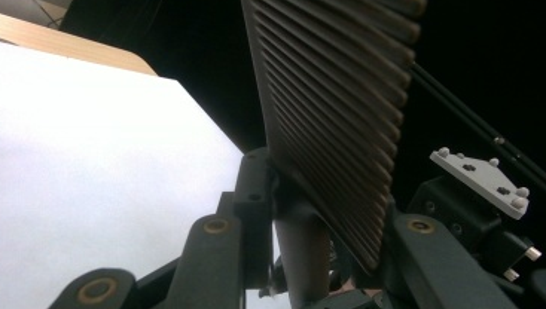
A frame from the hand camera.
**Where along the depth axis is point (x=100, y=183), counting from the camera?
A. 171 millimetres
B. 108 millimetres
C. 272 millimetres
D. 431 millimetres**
C.

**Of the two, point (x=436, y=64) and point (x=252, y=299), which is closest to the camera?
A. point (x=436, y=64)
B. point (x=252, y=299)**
B.

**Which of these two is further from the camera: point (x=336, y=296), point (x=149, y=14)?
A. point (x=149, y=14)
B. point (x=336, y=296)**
A.

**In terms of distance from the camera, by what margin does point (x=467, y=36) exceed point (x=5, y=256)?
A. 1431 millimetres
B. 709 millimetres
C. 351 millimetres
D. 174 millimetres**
B.

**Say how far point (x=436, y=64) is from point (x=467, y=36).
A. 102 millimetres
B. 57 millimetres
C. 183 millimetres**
A.

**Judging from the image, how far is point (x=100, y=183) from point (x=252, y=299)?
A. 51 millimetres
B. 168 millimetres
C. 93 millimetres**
B.

